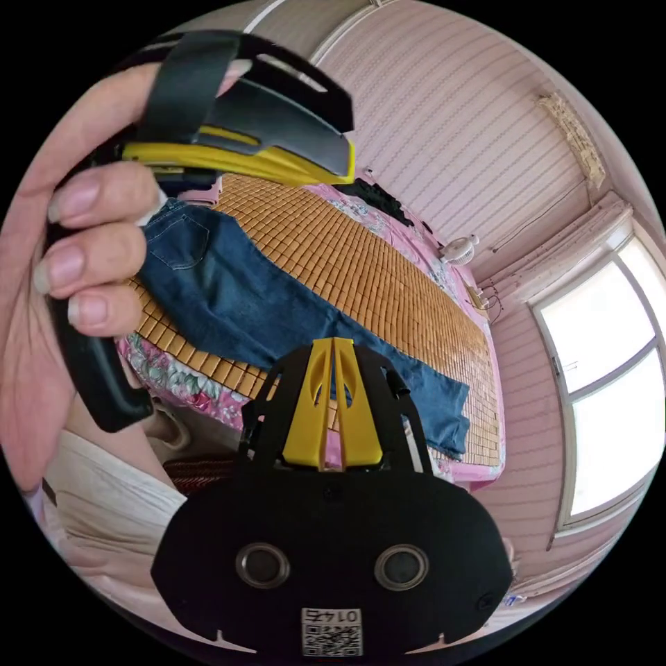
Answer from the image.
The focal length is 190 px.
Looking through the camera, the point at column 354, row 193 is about 1.015 m away.
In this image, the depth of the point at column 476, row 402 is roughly 0.763 m.
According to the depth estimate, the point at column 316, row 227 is 0.671 m from the camera.
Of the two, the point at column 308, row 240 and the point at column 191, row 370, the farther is the point at column 308, row 240.
